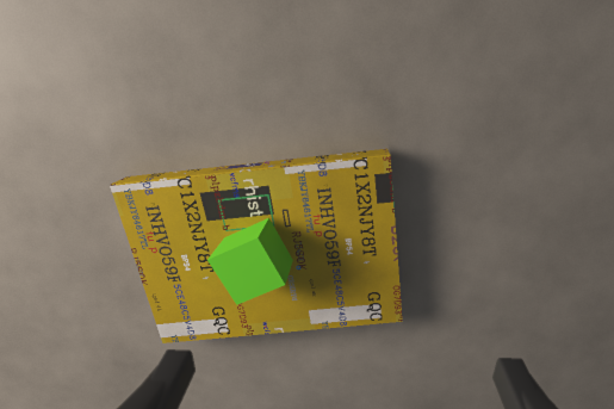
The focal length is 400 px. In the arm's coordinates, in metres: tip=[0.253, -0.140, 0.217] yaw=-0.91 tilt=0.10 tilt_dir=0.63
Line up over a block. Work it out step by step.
Block: at (252, 261)
Spot straight below the gripper: (349, 181)
Error right in the image ≈ -0.056 m
Error up in the image ≈ -0.043 m
Image right, in the arm's axes = (cos(yaw), sin(yaw)) = (cos(-0.91), sin(-0.91)) = (0.614, -0.790)
Image up, in the arm's axes = (-sin(yaw), cos(yaw)) = (0.790, 0.614)
Move = error right × image right + error up × image up = -0.056 × (0.614, -0.790) + (-0.043) × (0.790, 0.614) = (-0.068, 0.018) m
Goal = tip + move = (0.253, -0.140) + (-0.068, 0.018) = (0.185, -0.122) m
Distance to move = √((-0.068)² + 0.018²) = 0.070 m
Lined up already (within 0.02 m)? 0.070 ≥ 0.02, so no
